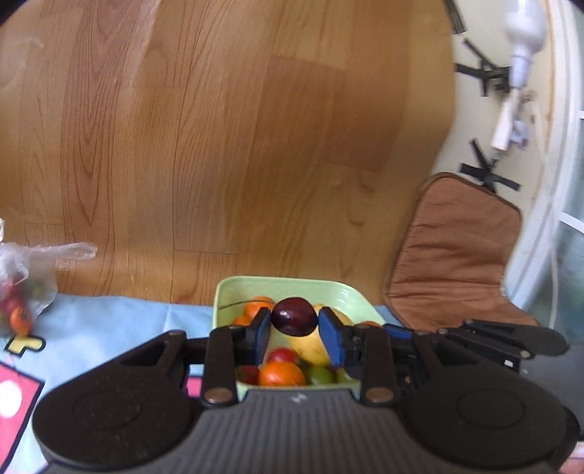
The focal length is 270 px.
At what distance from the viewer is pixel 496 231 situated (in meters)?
0.456

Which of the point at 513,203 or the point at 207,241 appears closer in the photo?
the point at 207,241

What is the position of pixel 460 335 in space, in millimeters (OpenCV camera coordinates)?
(108, 57, 152)

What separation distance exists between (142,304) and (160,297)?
0.031 meters

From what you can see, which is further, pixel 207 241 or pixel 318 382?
pixel 207 241

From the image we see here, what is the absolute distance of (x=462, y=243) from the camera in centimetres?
43.7

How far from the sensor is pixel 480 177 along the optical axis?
1.339ft

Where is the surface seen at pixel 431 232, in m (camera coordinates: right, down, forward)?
(0.219, -0.031, 0.411)

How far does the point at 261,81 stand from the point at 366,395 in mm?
307

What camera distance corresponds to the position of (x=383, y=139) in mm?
321

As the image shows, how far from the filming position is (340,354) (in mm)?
110

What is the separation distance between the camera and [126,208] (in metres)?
0.297

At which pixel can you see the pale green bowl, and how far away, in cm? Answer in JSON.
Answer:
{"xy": [330, 292], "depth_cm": 34.5}

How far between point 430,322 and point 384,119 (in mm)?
297

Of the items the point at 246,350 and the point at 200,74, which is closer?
the point at 246,350

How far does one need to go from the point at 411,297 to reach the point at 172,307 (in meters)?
0.374

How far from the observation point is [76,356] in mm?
185

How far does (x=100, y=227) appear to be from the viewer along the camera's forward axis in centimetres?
29.9
